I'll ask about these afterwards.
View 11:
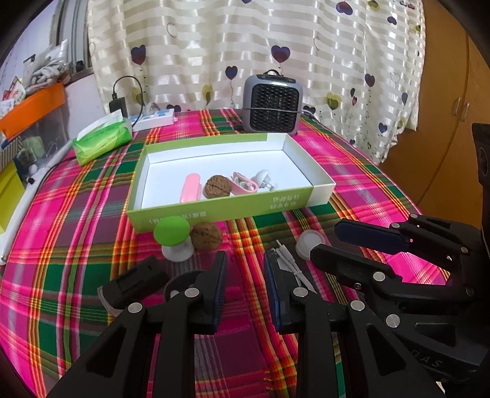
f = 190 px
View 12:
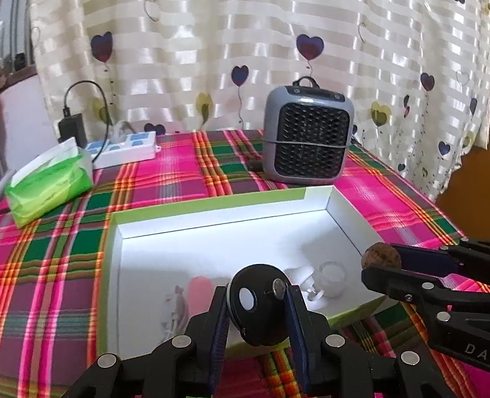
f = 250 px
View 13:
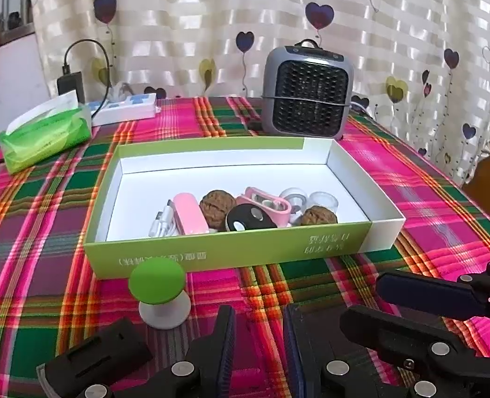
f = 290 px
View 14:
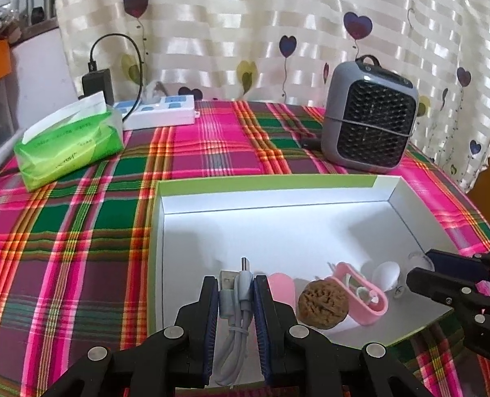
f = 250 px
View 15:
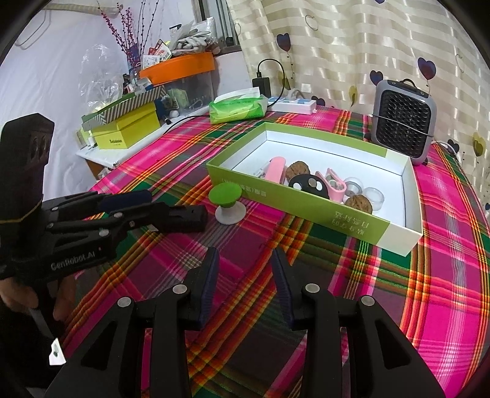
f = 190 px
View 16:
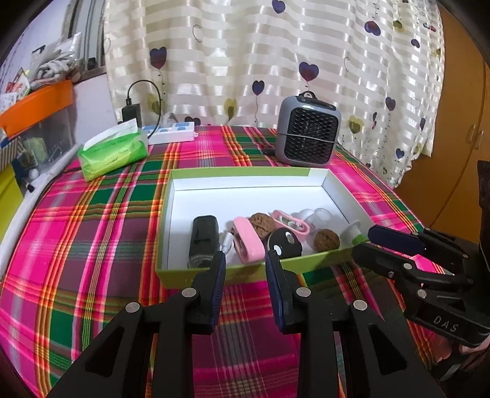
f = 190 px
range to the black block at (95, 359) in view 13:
11.4cm
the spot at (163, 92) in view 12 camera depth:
44.4cm
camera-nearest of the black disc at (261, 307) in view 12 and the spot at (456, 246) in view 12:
the black disc at (261, 307) in view 12
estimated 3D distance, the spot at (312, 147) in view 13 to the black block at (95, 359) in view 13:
29.3cm
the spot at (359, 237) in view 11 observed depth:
11.9cm
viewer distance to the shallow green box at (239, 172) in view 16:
25.2cm
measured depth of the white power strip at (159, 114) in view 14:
33.3cm
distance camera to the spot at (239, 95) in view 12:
48.5cm
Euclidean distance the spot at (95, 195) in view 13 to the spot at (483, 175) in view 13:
107.9cm
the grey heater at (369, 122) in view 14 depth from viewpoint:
25.4cm
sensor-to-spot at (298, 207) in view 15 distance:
17.5cm
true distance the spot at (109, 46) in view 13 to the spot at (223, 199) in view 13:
46.6cm
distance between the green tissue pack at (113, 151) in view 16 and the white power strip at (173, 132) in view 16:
14.4cm
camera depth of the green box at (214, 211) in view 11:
18.7cm
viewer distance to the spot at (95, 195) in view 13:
26.2cm
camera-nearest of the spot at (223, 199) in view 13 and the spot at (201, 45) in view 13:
the spot at (223, 199) in view 13
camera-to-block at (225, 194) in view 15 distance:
18.1cm
